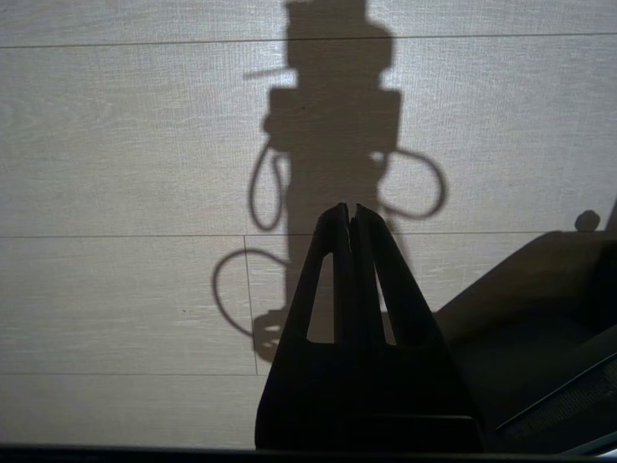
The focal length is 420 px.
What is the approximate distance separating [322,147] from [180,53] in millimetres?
161

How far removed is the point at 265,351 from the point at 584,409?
34.4cm

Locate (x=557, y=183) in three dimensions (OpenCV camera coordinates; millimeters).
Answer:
(258, -50, 430)

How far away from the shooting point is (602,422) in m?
0.260

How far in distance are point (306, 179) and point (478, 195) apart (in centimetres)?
18.2

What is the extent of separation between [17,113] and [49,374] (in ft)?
1.113

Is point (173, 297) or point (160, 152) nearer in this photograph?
point (160, 152)

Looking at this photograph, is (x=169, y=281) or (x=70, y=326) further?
(x=70, y=326)

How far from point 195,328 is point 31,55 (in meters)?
0.333

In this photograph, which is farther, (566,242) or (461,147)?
(566,242)

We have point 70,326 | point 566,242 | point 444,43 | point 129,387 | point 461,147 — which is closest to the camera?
point 444,43

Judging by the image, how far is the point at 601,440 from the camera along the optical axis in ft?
0.829

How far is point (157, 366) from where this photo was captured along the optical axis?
1.761 ft

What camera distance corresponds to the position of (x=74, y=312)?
511 millimetres

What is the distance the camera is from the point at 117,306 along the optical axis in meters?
0.503

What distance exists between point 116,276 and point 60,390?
0.211 meters

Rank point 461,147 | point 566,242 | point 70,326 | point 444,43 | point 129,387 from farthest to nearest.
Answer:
point 129,387
point 70,326
point 566,242
point 461,147
point 444,43

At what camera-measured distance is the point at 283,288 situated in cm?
48.6

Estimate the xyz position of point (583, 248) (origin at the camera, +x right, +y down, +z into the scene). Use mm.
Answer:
(303, 19, 455)

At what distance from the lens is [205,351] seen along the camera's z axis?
1.720ft

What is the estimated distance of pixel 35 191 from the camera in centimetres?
45.2

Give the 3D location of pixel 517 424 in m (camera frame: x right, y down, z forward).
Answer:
(0.156, 0.144, 0.306)

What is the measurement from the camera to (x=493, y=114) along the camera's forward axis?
1.337ft
